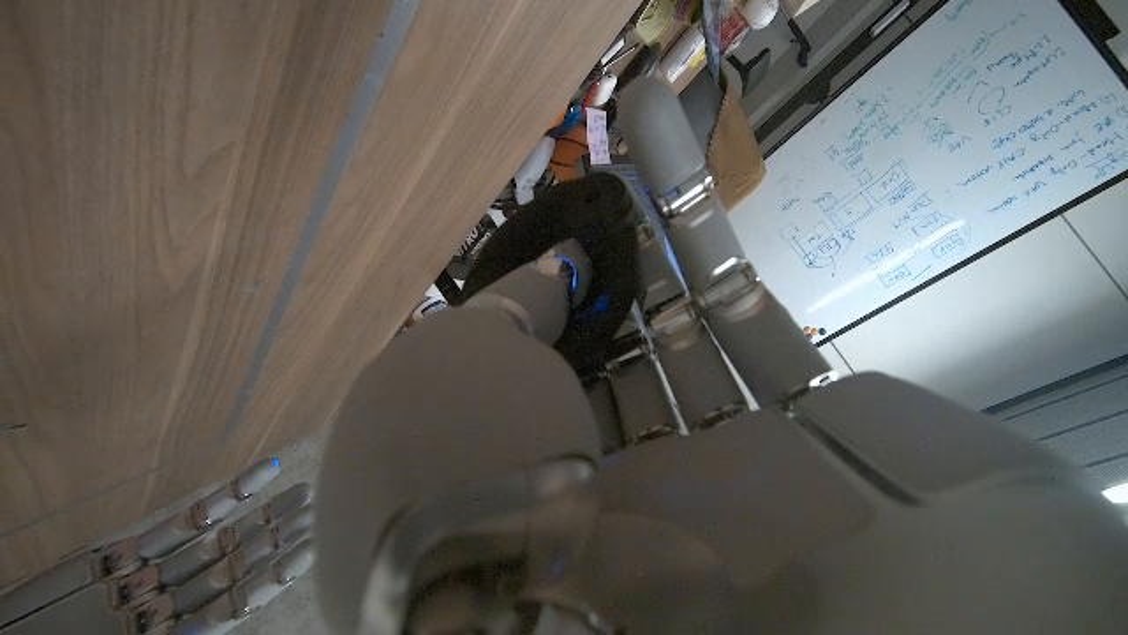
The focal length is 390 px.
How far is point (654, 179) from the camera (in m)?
0.104
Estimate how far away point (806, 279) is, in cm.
177.1
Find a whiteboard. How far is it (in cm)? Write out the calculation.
Position in the image: (954, 150)
Endpoints: (876, 64), (980, 250)
Span in the image = √((980 - 876)² + (250 - 64)²) = 213 px
Physical span ≈ 76.5 cm
Depth = focal length × physical span / span in the image = 390 × 76.5 / 213 = 140.1 cm
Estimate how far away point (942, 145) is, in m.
1.458
